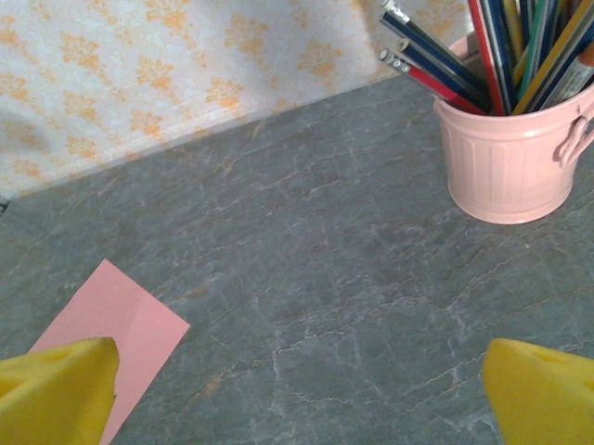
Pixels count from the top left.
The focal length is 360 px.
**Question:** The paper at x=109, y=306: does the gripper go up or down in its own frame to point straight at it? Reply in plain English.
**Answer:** In the gripper's frame, the vertical direction toward the paper at x=109, y=306 is down.

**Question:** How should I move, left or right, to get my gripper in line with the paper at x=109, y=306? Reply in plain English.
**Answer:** The side of the gripper that the paper at x=109, y=306 is on is the left.

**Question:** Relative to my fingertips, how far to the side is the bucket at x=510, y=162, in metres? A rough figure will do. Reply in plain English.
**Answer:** Seen from the wrist camera, the bucket at x=510, y=162 is offset from the fingertips by 0.14 m to the right.

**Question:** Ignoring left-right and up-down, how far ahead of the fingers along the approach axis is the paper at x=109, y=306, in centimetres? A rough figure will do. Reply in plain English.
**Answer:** Projected onto the approach axis, the distance from the fingertips to the paper at x=109, y=306 comes to 26 cm.

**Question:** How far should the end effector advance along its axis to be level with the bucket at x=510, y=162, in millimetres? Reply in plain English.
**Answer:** Measured along the approach axis, the fingertips are short of the bucket at x=510, y=162 by 157 mm.

